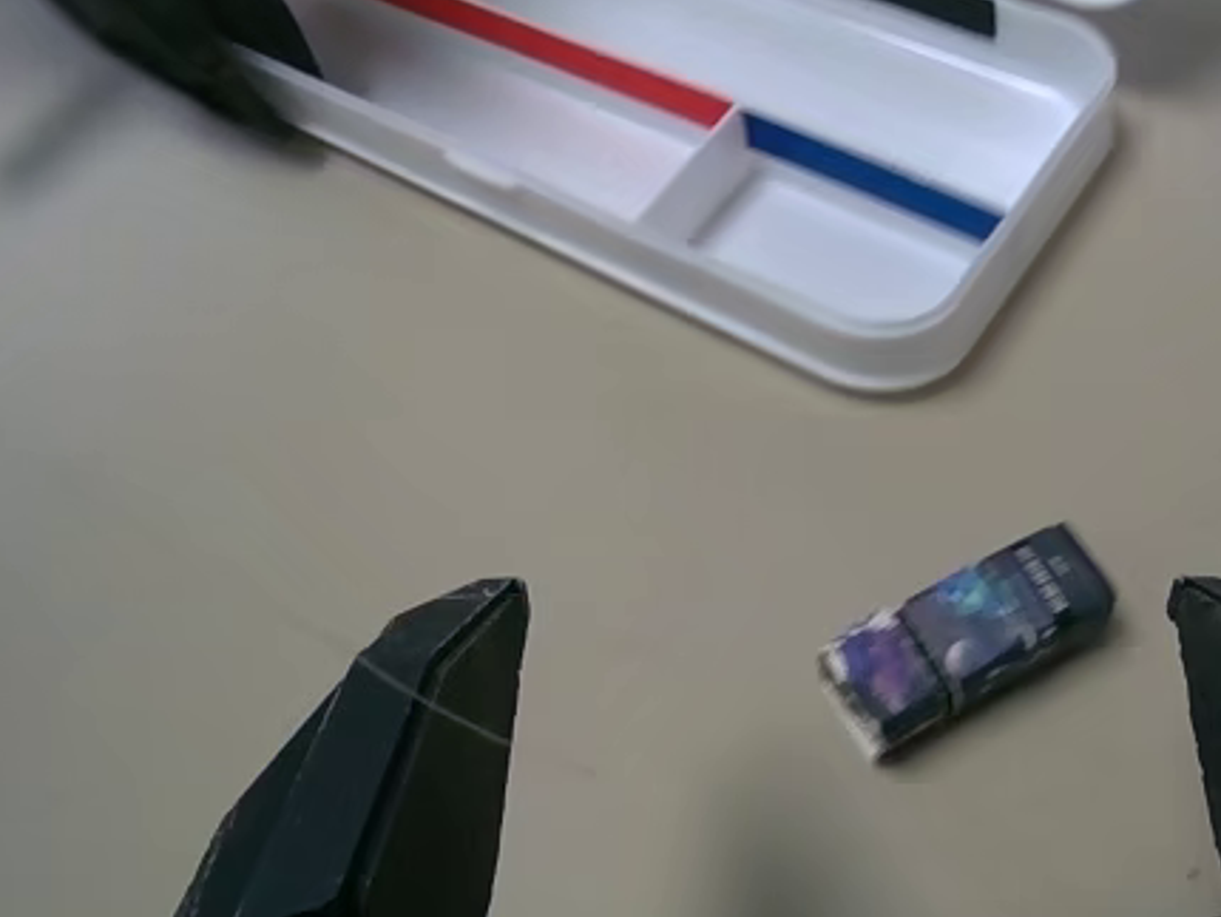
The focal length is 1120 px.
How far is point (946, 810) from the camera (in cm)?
16.5
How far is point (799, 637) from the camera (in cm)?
18.1
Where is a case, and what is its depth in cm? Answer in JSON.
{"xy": [807, 103], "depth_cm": 23.0}
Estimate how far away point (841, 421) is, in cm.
20.0
